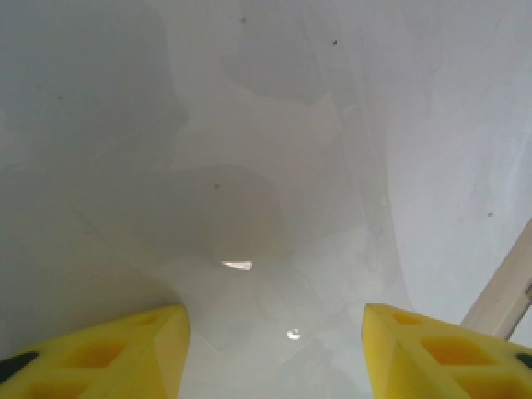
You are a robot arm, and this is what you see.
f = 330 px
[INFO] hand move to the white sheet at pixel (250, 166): 0.7 cm left, 4.2 cm up, 1.5 cm forward
